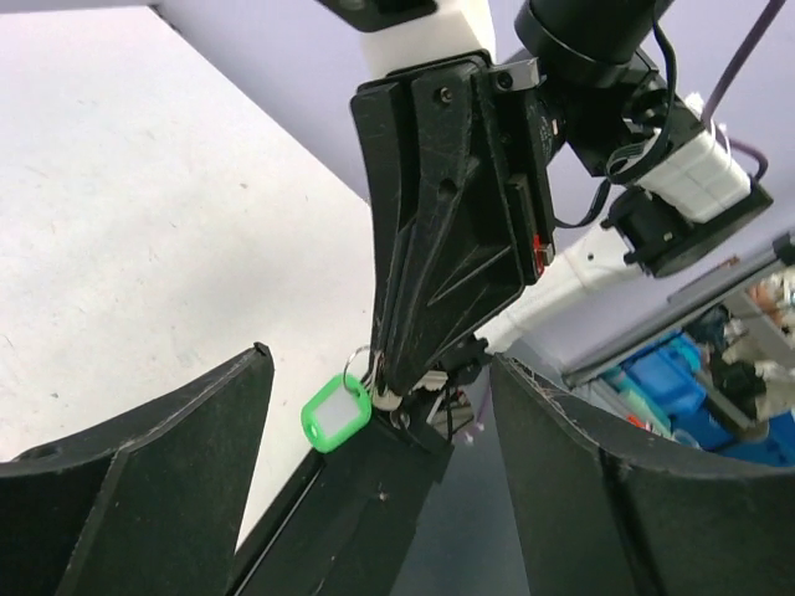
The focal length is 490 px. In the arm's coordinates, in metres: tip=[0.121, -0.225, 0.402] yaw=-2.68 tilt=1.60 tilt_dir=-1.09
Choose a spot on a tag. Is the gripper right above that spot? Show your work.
Tag: pixel (338, 412)
Going straight down, the gripper lands at: (130, 582)
Offset right in the picture ≈ 0.012 m
Offset up in the picture ≈ 0.008 m
Picture right, in the arm's axes = (cos(yaw), sin(yaw)) = (cos(-2.68), sin(-2.68)) = (-0.895, -0.445)
Picture up, in the arm's axes = (-sin(yaw), cos(yaw)) = (0.445, -0.895)
Move = offset right * picture right + offset up * picture up = 0.012 * (-0.895, -0.445) + 0.008 * (0.445, -0.895) = (-0.007, -0.013) m
New position = tip + move = (0.121, -0.225) + (-0.007, -0.013) = (0.114, -0.238) m
Distance to move = sqrt((-0.007)^2 + (-0.013)^2) = 0.015 m
Lined up (within 0.02 m)? 0.015 < 0.02, so yes
